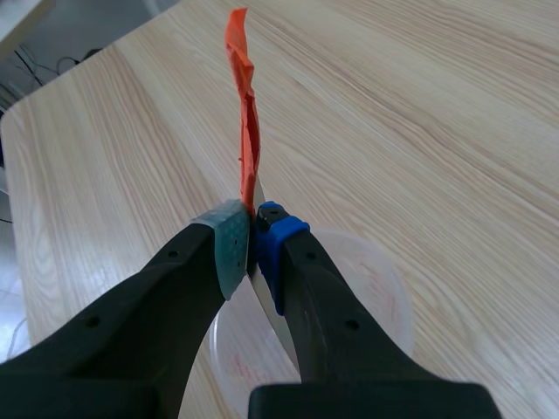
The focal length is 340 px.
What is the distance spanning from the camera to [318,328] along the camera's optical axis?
66mm

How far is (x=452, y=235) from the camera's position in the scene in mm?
243

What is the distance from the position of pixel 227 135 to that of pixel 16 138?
0.337 meters

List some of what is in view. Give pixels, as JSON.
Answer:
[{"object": "orange tag", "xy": [246, 132]}, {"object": "beaker", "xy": [367, 296]}]

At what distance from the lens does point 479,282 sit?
0.730 ft

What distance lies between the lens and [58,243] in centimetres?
34.5

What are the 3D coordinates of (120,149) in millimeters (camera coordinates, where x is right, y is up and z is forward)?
(-191, 67, 393)

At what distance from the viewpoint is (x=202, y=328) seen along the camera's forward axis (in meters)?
0.096

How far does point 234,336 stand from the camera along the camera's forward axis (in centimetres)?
24.9

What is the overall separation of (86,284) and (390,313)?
265 millimetres

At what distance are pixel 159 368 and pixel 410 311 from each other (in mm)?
191

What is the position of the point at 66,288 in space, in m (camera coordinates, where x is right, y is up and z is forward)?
(-0.202, -0.075, 0.313)

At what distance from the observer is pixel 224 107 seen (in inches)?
14.90

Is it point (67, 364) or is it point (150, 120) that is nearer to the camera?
point (67, 364)

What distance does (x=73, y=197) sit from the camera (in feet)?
1.225

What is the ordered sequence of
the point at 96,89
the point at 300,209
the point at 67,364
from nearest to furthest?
1. the point at 67,364
2. the point at 300,209
3. the point at 96,89

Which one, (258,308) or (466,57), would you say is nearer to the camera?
(258,308)

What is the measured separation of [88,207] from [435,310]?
34.3cm
